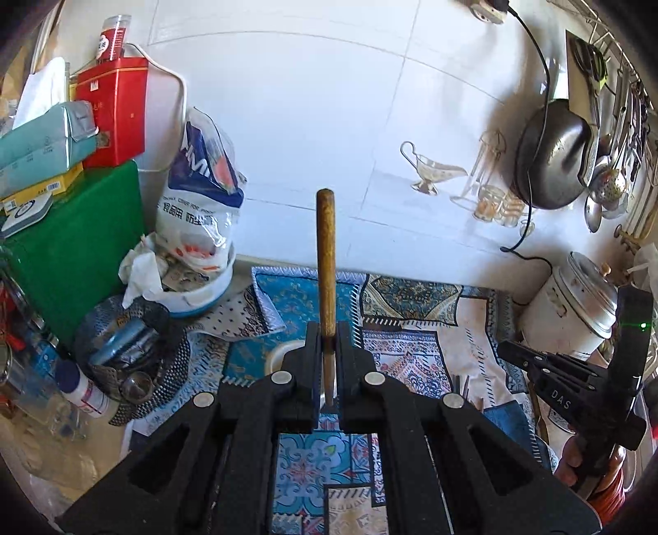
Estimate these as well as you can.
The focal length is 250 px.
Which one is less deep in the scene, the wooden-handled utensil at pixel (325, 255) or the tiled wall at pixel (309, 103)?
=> wooden-handled utensil
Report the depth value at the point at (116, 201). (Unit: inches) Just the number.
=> 11.3
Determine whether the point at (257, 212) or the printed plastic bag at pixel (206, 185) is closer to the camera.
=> printed plastic bag at pixel (206, 185)
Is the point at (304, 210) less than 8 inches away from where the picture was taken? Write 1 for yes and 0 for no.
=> 0
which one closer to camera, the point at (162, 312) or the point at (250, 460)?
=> point at (250, 460)
